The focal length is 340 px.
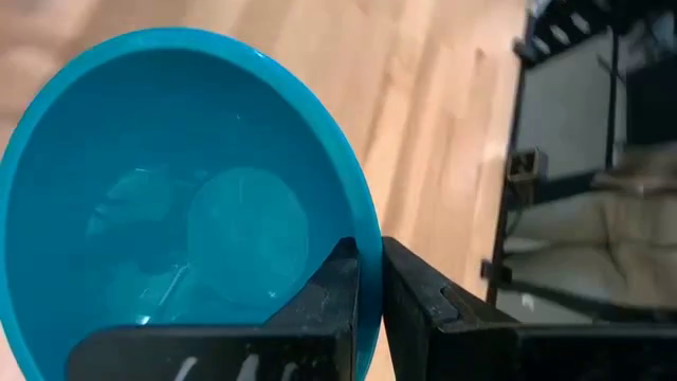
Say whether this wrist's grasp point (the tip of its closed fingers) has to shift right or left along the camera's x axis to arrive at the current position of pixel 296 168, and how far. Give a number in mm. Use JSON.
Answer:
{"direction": "left", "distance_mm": 29}

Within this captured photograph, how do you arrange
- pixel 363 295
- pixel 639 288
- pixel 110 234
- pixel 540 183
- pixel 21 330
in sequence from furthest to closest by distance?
pixel 639 288 > pixel 540 183 > pixel 110 234 > pixel 21 330 > pixel 363 295

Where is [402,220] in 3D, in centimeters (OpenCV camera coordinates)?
(7.6, 3.4, 42.9)

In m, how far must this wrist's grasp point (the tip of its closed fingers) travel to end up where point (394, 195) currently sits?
0.325

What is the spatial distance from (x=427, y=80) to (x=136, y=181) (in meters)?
0.423

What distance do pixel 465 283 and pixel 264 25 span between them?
407 mm

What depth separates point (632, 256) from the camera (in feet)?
2.425

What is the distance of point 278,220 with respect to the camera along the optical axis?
5.99 inches

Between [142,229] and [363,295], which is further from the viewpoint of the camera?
[142,229]

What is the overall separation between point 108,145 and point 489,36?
23.11 inches

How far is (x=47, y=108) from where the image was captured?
11.2 cm

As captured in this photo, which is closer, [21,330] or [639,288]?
[21,330]

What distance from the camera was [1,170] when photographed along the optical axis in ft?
0.379

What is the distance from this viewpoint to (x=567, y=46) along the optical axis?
0.765m

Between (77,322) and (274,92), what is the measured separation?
12.1 centimetres

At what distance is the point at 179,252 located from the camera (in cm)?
15.9

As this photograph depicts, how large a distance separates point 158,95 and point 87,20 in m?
0.278

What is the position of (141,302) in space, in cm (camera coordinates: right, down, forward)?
(-8.8, 4.8, 14.9)

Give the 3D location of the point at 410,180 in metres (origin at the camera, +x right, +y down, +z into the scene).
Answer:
(0.090, -0.017, 0.444)

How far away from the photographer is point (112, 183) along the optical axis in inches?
5.70

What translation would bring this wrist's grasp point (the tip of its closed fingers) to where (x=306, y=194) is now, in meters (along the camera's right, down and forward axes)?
(-0.025, -0.019, 0.034)

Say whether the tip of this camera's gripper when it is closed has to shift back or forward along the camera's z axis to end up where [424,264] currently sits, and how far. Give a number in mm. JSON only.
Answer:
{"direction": "back", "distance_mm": 27}

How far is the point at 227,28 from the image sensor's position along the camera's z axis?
1.216 ft

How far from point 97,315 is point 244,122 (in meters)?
0.099

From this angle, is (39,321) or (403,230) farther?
(403,230)

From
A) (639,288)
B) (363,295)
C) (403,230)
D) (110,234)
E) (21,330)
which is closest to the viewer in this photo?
(363,295)

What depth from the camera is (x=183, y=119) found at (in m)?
0.139
